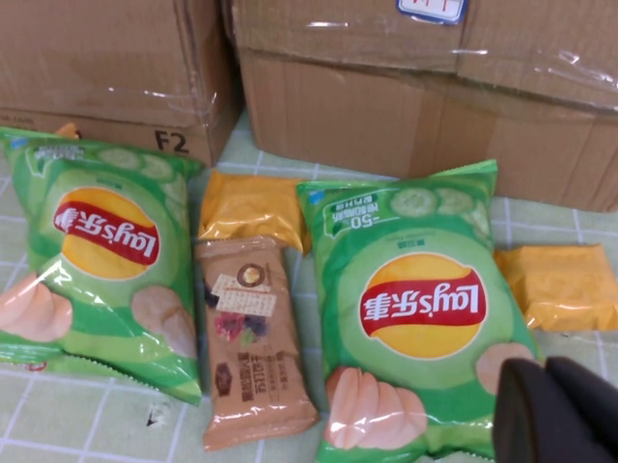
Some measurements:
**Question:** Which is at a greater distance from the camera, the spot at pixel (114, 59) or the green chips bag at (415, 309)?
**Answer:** The spot at pixel (114, 59)

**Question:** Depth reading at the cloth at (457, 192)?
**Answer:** Can't see any cloth

